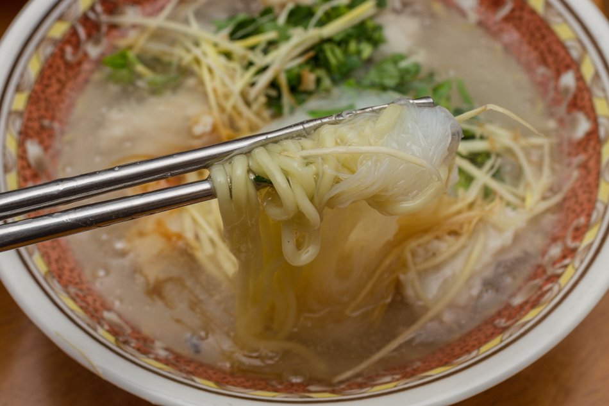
Which is larger when measured along its greatest length, the clump of noodles at (x=298, y=205) or the chopped cilantro at (x=141, y=71)? The clump of noodles.
Identify whichever of the chopped cilantro at (x=141, y=71) and the clump of noodles at (x=298, y=205) lies farther from the camera. The chopped cilantro.
